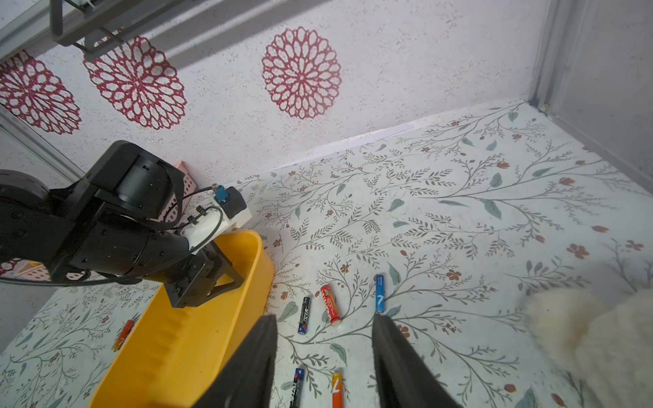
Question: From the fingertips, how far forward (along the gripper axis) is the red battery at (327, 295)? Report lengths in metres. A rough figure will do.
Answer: 0.15 metres

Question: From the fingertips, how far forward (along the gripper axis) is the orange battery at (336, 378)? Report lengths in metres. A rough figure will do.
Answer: 0.07 metres

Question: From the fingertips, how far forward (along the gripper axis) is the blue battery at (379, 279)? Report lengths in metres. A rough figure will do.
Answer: 0.16 metres

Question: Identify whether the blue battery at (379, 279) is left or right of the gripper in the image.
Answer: right

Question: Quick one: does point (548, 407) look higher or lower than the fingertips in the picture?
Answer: lower

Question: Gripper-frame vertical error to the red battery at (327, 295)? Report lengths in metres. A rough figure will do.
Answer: 0.15 metres down

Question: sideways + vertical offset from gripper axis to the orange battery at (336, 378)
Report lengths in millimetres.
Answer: 13 millimetres right; 175 millimetres down

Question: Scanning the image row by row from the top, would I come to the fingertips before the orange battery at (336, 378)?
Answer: yes

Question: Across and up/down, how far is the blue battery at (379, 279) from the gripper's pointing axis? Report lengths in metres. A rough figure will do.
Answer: 0.07 metres right; 0.13 metres down

